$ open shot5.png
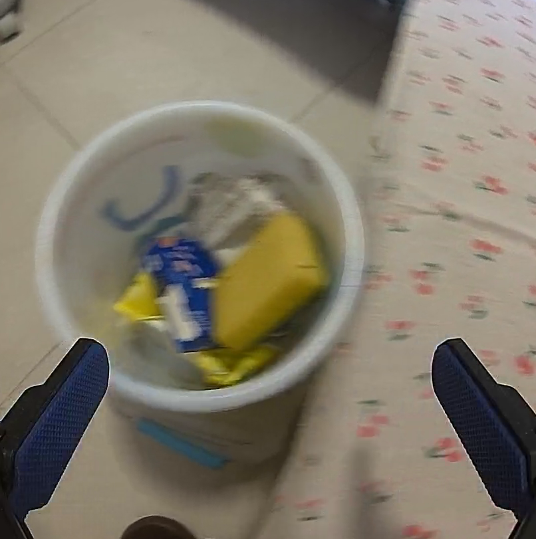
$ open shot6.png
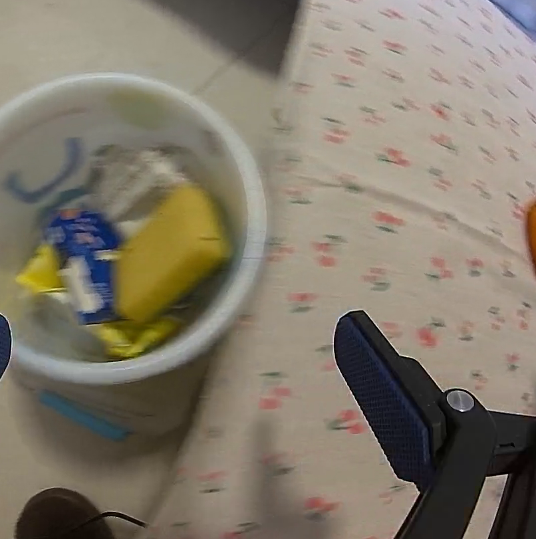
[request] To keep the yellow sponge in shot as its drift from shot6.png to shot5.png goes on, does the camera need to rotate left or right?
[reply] right
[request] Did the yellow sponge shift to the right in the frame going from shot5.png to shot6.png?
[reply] no
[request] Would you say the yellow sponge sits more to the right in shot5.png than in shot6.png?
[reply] yes
